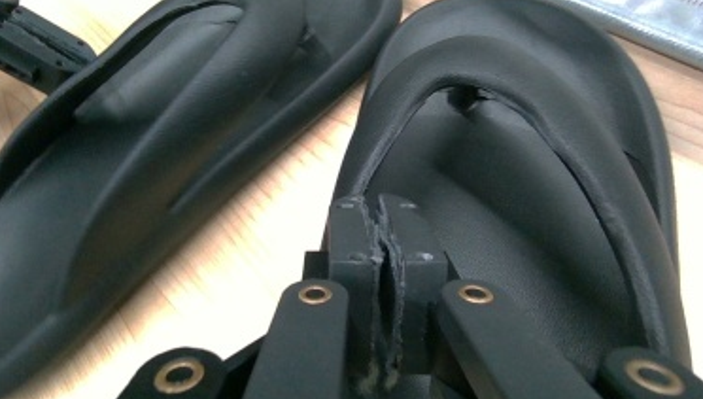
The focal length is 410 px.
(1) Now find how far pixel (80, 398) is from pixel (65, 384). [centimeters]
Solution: The real-world distance between pixel (65, 384) and pixel (80, 398) is approximately 1.1 cm.
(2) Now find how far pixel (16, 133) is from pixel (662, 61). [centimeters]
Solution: The real-world distance between pixel (662, 61) and pixel (16, 133) is approximately 29.5 cm.
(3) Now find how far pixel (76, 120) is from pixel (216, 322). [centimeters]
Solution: The real-world distance between pixel (216, 322) and pixel (76, 120) is approximately 12.3 cm.
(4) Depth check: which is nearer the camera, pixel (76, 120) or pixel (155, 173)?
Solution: The nearer to the camera, of pixel (76, 120) and pixel (155, 173), is pixel (155, 173).
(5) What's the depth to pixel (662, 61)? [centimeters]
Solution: Pixel (662, 61) is at a depth of 18.0 cm.
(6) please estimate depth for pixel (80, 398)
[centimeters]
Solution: The depth at pixel (80, 398) is 16.7 cm.
